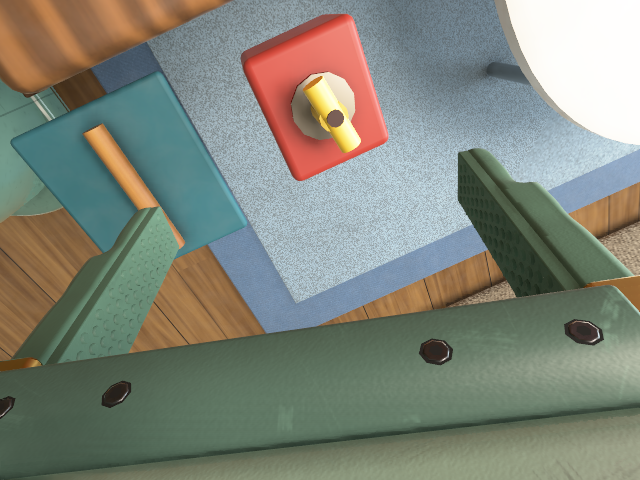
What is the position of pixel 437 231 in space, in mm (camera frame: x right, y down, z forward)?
(455, -33, 1546)

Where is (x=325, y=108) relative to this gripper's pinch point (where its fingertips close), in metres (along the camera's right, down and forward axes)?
(0.009, -0.105, 0.208)

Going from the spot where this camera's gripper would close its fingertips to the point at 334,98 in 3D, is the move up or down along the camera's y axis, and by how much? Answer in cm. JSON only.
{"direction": "up", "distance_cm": 11.4}

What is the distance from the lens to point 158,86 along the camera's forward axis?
0.471 meters

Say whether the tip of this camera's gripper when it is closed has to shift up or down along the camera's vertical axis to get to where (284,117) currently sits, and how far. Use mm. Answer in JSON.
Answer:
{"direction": "up", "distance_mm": 113}

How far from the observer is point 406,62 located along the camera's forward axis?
121.8cm

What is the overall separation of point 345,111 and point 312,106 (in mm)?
46

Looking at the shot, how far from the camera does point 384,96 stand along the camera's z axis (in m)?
1.254

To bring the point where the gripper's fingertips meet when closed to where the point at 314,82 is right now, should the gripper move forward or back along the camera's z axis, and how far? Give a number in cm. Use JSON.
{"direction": "forward", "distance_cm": 20.4}

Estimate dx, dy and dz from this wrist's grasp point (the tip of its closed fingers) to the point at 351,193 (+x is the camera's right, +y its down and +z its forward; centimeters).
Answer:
(11.4, -14.8, 124.3)

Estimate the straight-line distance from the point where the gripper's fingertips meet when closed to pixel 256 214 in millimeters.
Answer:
1232

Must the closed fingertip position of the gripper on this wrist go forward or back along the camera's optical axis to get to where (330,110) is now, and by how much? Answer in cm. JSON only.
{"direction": "forward", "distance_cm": 20.9}

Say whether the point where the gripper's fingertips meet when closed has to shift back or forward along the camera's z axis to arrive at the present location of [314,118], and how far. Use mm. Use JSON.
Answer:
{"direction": "forward", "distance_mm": 263}

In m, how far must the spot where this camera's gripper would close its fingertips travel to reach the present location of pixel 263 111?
0.291

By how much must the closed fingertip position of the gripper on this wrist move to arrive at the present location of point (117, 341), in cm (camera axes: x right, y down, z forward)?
(-5.3, 4.3, -3.8)

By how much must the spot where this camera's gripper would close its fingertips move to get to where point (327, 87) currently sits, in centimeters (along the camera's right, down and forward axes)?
(1.1, -12.2, 20.4)

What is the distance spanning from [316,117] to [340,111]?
0.033m

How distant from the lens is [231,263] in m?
1.443

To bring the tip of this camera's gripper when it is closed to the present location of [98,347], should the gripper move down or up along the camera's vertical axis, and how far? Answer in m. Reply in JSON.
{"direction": "down", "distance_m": 0.043}

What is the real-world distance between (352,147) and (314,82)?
0.068 metres
